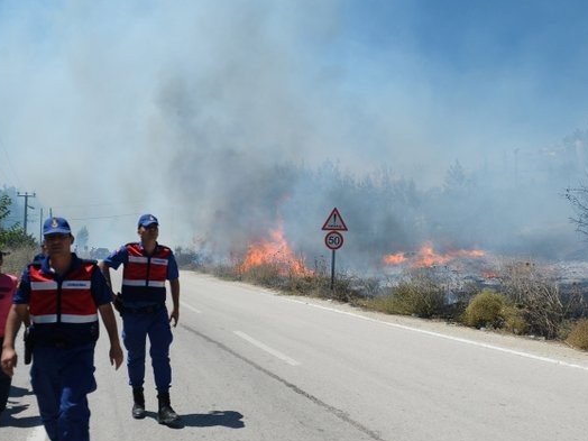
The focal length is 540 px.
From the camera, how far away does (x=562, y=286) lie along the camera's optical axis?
49.7ft

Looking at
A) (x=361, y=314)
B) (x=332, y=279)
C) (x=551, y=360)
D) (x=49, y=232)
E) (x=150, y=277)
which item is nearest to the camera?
(x=49, y=232)

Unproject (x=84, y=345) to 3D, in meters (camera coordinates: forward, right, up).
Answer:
(3.71, -1.40, -0.84)

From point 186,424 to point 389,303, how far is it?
981 cm

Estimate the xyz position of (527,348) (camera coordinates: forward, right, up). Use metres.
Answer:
(8.70, 3.85, -2.11)

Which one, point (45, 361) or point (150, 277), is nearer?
point (45, 361)

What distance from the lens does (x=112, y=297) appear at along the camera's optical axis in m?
4.00

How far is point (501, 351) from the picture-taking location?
8339mm

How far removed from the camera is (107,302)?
3784 mm

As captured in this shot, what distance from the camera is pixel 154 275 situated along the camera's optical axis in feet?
17.2

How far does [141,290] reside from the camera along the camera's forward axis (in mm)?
5216

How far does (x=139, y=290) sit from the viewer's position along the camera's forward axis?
205 inches

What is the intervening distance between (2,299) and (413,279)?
10530 millimetres

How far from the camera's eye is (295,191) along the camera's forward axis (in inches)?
1590

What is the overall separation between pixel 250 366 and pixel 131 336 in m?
2.50

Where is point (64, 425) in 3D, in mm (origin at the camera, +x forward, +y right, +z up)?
(3531, -1455, -1307)

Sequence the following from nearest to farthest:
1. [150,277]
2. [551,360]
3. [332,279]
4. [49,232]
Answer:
[49,232], [150,277], [551,360], [332,279]

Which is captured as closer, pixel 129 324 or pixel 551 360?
pixel 129 324

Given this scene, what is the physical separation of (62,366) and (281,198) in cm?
3637

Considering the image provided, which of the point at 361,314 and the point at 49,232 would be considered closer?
the point at 49,232

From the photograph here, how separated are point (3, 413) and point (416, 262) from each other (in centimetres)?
2582

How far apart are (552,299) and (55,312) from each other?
379 inches

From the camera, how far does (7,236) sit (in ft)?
76.2
